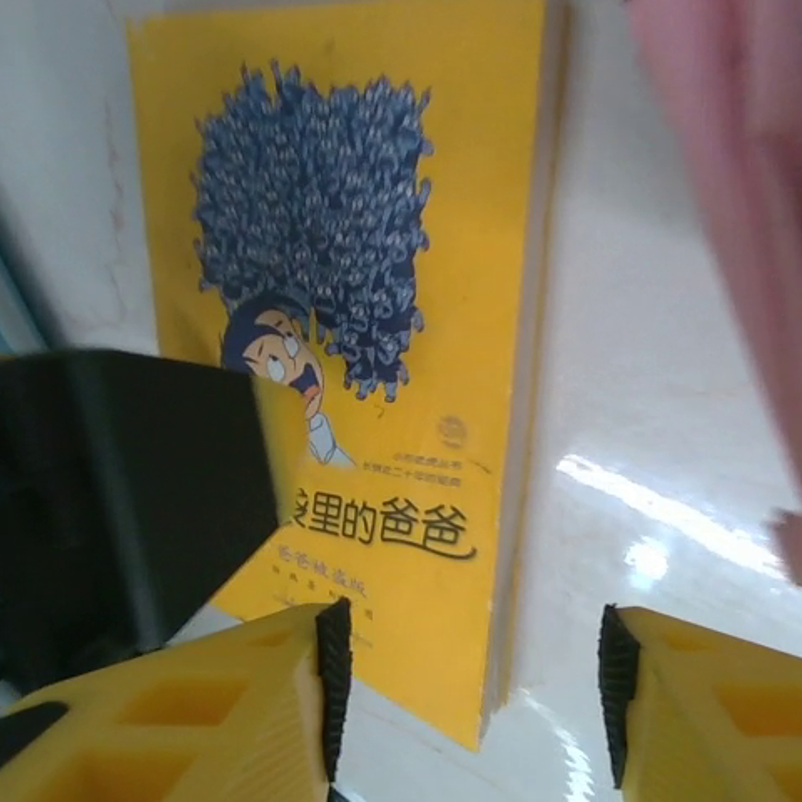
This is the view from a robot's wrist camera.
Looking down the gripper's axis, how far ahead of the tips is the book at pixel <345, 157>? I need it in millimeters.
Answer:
roughly 116 mm
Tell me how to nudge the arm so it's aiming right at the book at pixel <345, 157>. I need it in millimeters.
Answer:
left by 35 mm; up by 52 mm
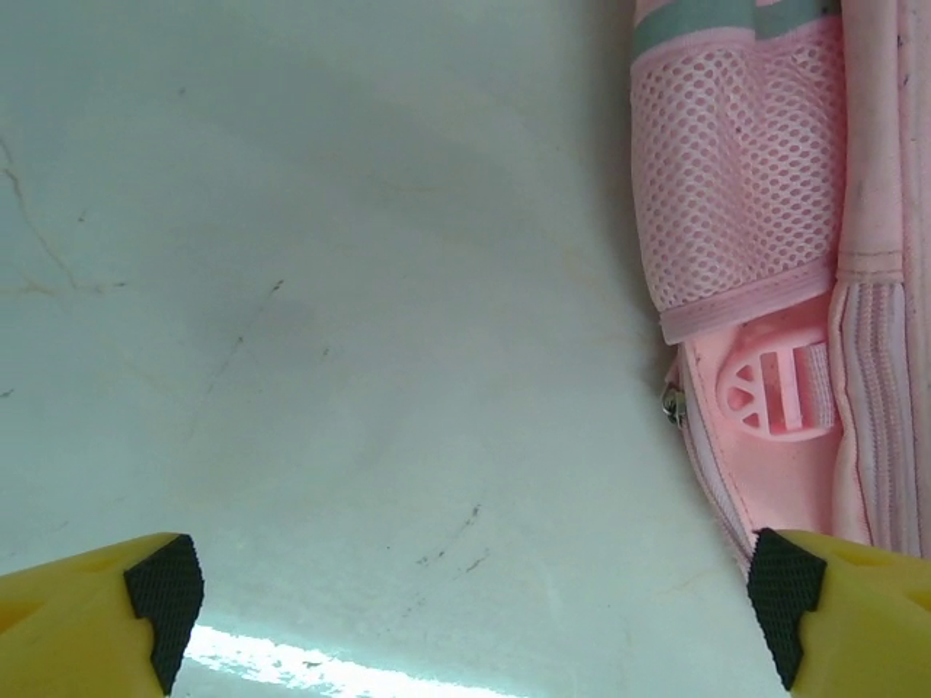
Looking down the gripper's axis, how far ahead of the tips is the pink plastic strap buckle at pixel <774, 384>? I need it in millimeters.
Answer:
roughly 81 mm
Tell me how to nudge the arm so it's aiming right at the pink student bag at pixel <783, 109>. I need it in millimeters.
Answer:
right by 84 mm; up by 64 mm
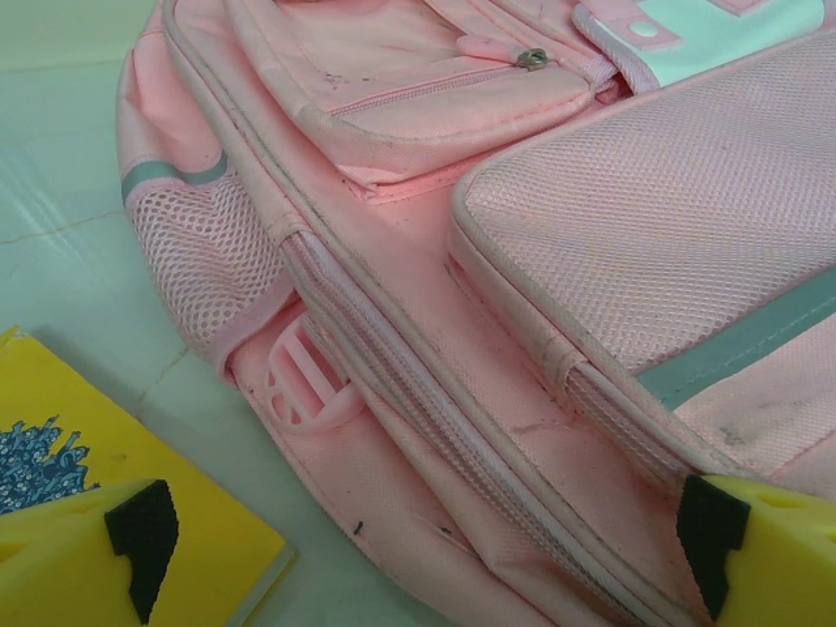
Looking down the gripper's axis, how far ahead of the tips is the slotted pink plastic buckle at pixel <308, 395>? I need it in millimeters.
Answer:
roughly 54 mm
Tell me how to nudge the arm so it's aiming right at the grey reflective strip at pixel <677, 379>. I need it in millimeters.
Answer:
right by 52 mm; up by 14 mm
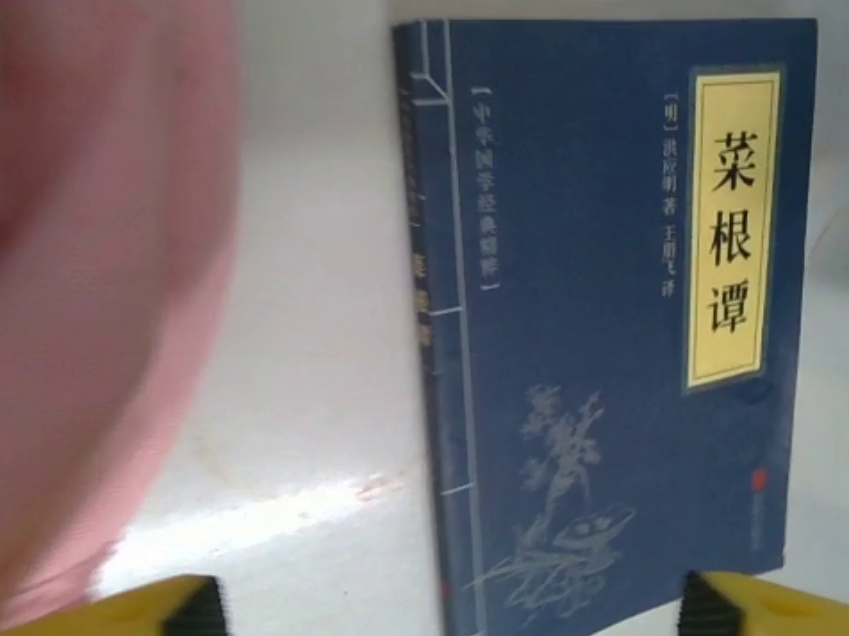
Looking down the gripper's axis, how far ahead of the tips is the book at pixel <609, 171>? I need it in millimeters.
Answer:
roughly 119 mm
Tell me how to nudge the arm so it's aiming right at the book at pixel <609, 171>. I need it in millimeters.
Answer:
right by 42 mm; up by 34 mm
